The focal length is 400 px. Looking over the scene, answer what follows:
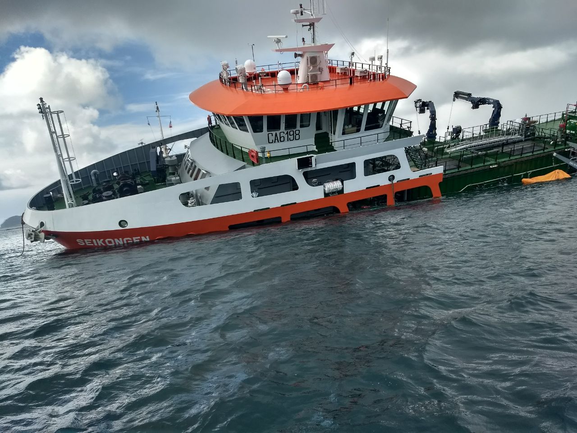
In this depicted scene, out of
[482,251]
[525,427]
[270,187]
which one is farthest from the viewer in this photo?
[270,187]

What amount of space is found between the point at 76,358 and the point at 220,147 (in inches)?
524

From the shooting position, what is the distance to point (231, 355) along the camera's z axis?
7.84 m

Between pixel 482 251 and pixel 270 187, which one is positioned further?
pixel 270 187

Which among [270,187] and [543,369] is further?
[270,187]

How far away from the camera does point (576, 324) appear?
795cm

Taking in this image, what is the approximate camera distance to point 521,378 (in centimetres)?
650

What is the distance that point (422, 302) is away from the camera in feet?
30.3

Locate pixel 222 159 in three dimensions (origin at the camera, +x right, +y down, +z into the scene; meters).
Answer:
(-3.15, -2.70, 18.95)

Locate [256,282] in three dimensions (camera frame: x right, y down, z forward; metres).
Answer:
(-0.91, 1.86, 11.30)

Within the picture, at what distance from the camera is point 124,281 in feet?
41.7

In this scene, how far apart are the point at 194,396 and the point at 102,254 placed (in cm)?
1139

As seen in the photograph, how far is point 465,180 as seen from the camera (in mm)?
20609

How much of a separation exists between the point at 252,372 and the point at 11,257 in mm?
18293

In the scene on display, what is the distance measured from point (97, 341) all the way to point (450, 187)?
17486 mm

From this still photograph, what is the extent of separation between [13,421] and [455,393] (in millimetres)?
7230

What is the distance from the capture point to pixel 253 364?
7.43 metres

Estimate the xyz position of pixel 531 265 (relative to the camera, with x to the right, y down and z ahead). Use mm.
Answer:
(6599, 1339, 10844)

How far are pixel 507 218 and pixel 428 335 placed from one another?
9.58 meters

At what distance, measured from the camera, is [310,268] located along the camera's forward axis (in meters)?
11.9

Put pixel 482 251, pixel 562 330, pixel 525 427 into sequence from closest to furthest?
pixel 525 427 < pixel 562 330 < pixel 482 251

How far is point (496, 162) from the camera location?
68.6ft

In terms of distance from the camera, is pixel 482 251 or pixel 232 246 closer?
pixel 482 251
